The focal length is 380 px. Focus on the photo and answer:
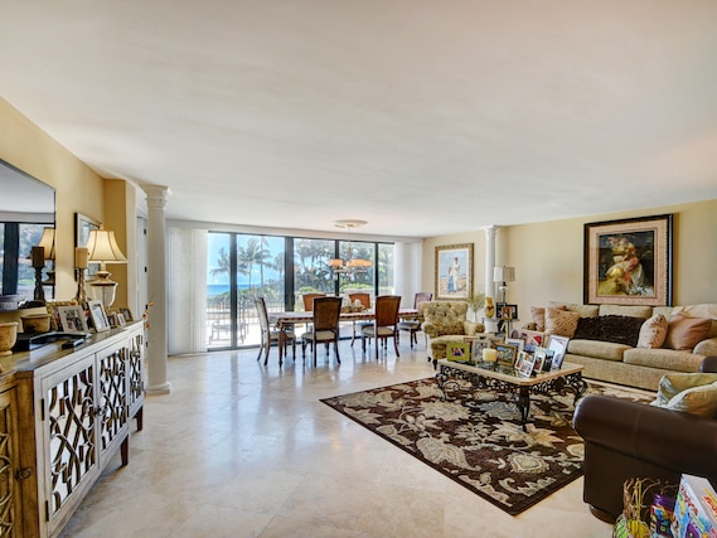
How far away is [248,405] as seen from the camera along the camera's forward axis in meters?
3.88

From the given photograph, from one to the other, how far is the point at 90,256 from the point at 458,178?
322 cm

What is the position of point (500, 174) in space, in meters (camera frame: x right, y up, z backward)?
(1.36, 0.90, -3.61)

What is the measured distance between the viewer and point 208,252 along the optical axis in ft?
23.0

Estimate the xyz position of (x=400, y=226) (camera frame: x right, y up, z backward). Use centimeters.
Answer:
(79, 81, -720)

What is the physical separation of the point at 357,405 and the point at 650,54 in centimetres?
344

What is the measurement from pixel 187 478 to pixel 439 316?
4.66 metres

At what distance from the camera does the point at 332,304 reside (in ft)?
18.9

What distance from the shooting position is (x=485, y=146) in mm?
2844

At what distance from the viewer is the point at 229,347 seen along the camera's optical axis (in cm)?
709

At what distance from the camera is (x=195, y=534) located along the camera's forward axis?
1934 mm

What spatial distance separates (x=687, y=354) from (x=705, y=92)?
3.26 m

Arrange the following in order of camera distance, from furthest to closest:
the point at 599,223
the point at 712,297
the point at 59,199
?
the point at 599,223 → the point at 712,297 → the point at 59,199

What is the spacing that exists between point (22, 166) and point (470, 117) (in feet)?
8.99

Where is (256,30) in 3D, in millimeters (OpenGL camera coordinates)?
(-403, 944, -1529)

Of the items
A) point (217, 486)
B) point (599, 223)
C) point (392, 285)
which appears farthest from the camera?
point (392, 285)

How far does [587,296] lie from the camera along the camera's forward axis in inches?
229

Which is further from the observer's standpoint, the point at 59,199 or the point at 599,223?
the point at 599,223

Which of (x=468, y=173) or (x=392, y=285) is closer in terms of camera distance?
(x=468, y=173)

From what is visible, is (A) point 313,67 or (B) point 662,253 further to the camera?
(B) point 662,253

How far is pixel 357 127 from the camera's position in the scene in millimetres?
2515

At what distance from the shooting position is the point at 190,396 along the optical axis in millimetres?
4199

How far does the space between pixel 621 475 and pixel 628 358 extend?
3.14 metres
